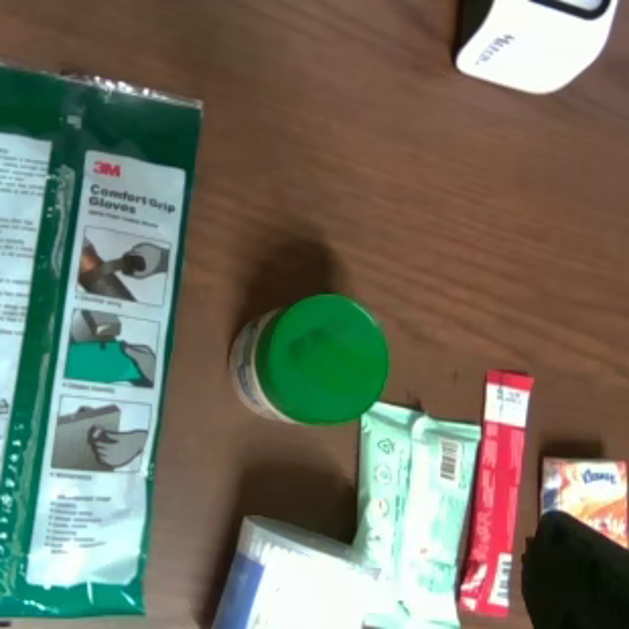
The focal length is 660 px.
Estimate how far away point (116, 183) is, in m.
0.390
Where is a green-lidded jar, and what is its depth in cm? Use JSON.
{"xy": [309, 352], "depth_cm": 33.1}
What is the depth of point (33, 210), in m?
0.375
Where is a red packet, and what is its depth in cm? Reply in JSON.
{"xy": [490, 563], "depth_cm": 42.0}
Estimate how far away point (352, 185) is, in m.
0.442
